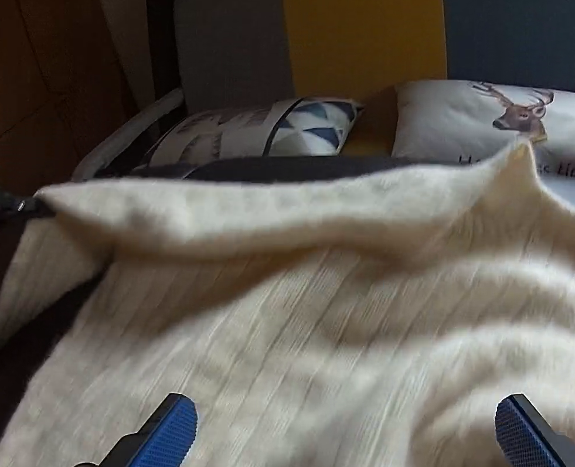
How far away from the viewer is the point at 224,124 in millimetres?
705

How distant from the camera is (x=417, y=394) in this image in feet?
0.45

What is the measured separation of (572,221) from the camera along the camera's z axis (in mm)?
169

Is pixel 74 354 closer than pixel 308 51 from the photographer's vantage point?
Yes

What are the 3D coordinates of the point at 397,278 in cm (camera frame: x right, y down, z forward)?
(6.0, 2.4, 19.1)

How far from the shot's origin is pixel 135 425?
0.525 ft

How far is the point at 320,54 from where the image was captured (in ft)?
2.58

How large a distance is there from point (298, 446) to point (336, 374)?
4.0cm

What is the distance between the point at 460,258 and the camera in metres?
0.19

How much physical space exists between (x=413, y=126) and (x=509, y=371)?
0.51 meters

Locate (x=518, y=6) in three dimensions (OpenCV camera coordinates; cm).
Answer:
(44.7, -50.9, 53.4)

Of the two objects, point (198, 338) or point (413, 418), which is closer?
point (413, 418)

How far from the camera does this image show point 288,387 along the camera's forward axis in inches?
6.46

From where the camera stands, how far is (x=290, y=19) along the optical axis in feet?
2.52

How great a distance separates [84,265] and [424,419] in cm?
27.8

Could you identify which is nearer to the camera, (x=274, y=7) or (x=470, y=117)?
(x=470, y=117)

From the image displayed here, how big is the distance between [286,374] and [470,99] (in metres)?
0.56

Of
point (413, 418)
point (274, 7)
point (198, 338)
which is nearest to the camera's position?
point (413, 418)

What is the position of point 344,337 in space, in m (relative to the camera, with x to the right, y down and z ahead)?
(0.029, 0.053, 0.177)

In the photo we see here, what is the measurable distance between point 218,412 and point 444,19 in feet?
2.64

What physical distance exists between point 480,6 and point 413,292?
731mm

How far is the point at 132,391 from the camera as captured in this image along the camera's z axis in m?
0.18

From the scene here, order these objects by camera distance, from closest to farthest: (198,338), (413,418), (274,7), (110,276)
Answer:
(413,418) < (198,338) < (110,276) < (274,7)
